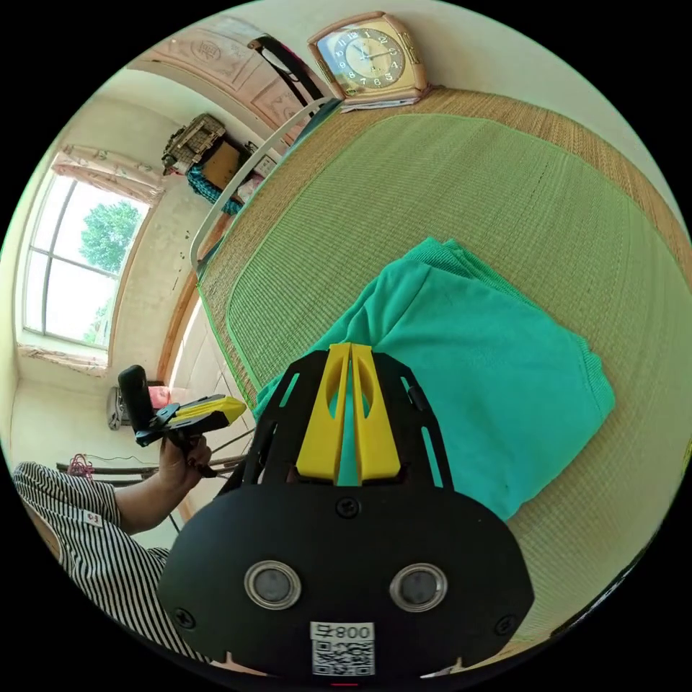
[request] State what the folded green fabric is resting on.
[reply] The folded green fabric is resting on a woven mat.
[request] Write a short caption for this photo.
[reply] Gripper over folded green fabric in a bedroom
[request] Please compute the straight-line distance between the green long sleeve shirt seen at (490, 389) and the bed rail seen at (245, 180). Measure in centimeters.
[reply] They're about 225.9cm apart.
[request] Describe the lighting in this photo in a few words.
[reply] Bright daylight from a window
